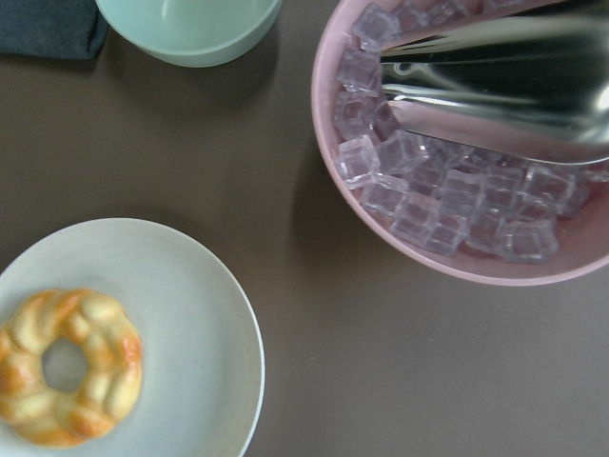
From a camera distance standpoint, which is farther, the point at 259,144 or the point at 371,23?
the point at 259,144

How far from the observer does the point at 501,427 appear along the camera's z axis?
0.308 meters

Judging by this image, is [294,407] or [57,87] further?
[57,87]

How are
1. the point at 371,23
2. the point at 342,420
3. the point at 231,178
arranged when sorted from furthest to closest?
1. the point at 231,178
2. the point at 342,420
3. the point at 371,23

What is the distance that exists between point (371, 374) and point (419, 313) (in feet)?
0.183

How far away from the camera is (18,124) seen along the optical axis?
1.153ft

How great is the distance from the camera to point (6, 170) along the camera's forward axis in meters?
0.346

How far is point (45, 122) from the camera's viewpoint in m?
0.351

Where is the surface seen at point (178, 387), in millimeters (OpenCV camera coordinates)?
(-91, 115, 315)

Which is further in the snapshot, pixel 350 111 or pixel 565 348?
pixel 565 348

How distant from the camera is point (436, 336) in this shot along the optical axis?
318 millimetres

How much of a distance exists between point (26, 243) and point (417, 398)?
12.37 inches

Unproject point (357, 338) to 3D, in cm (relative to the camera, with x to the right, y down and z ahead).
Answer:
(3.7, 8.1, 31.9)

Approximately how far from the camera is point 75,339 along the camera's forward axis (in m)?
0.302

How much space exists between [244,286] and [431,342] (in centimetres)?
14.2

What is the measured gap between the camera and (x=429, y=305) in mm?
322

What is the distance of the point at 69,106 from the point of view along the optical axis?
0.352 meters

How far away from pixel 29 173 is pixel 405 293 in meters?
0.306

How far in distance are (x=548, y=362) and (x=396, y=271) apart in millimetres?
125

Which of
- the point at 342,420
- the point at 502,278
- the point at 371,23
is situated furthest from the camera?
the point at 342,420

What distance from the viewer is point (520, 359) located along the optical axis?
0.315m

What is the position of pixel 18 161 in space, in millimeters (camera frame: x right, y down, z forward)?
(-227, -52, 347)

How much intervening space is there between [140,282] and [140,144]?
10.8cm
